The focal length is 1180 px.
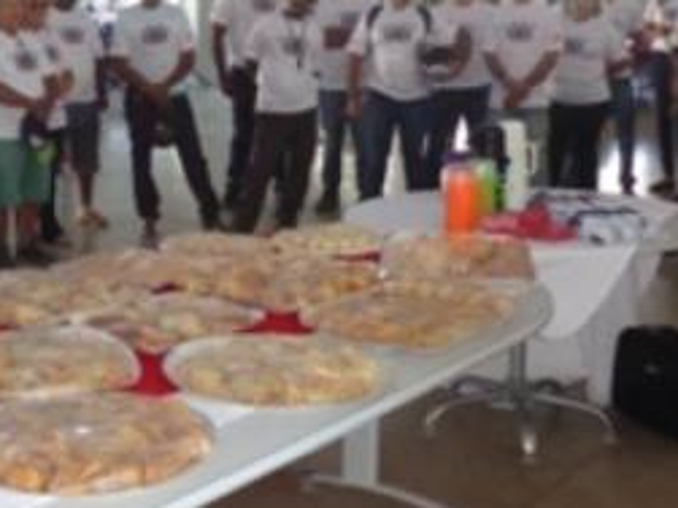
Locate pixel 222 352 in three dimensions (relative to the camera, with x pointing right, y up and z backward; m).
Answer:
(-0.23, -0.19, -2.31)

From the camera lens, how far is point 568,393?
4.61 meters

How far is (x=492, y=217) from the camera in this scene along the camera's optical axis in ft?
12.9

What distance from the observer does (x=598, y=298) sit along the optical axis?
3.70 metres

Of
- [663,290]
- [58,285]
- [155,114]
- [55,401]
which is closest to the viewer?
[55,401]

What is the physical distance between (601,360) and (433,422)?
0.67 metres

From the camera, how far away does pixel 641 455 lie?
4.05 m

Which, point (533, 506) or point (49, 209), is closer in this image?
point (533, 506)

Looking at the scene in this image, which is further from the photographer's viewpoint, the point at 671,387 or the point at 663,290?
the point at 663,290

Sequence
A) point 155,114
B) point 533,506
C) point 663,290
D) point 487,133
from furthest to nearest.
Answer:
point 155,114, point 663,290, point 487,133, point 533,506

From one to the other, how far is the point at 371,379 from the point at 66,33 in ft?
18.7

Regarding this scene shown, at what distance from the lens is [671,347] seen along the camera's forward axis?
4141mm

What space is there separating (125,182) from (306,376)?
7968mm

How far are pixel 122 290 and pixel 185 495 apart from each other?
1142mm

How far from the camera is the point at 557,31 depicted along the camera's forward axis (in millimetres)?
7858

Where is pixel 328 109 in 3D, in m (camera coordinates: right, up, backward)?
(-0.09, 1.01, -8.38)

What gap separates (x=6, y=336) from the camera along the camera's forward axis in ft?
7.76

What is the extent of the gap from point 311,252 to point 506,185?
1.13m

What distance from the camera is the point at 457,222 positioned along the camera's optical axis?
356cm

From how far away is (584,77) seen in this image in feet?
26.0

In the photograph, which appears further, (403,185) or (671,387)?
(403,185)

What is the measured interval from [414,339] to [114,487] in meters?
0.93

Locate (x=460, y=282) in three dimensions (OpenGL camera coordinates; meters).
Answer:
(0.29, -0.07, -2.93)
